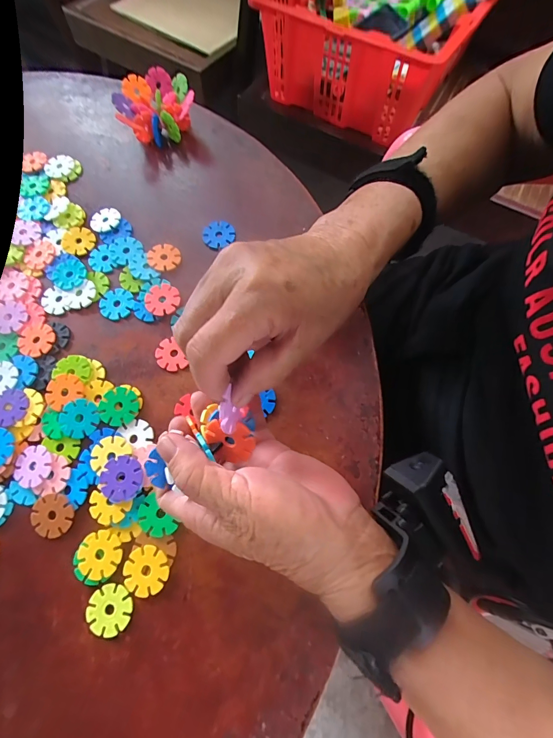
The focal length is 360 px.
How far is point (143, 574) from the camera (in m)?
0.253
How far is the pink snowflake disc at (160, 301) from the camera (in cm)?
32.5
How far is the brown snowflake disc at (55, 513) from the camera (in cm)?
26.9
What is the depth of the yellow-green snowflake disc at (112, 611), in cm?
24.7
